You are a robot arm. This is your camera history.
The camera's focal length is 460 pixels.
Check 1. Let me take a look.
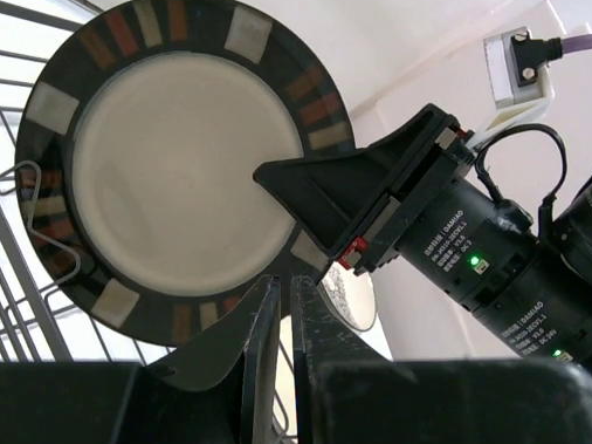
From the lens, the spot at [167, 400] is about 43 mm away.
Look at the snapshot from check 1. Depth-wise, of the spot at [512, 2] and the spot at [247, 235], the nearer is the spot at [247, 235].
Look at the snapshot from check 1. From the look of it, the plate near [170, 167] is 291 mm from the camera.
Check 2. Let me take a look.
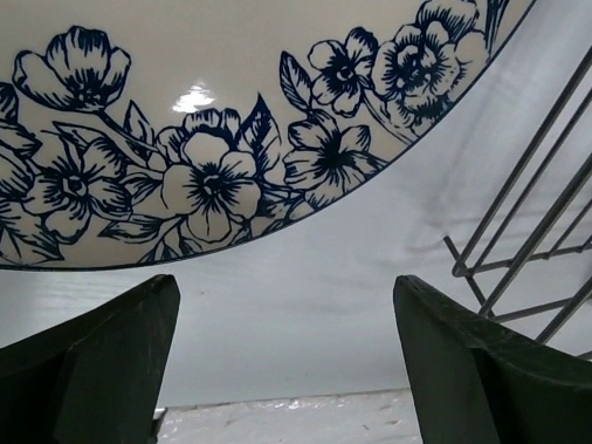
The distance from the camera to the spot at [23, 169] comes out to 116 mm.
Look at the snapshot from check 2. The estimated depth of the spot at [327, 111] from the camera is 142 mm.
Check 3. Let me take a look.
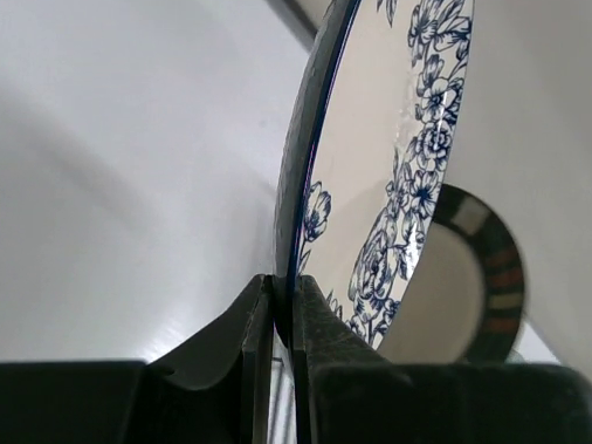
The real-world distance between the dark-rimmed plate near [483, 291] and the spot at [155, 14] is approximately 401 mm.
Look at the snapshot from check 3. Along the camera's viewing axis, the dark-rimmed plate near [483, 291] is 338 mm out.
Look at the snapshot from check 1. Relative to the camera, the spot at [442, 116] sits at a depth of 227 mm.
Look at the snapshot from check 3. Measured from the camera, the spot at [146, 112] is 422 mm away.
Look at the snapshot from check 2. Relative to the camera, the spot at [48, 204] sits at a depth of 122 mm.
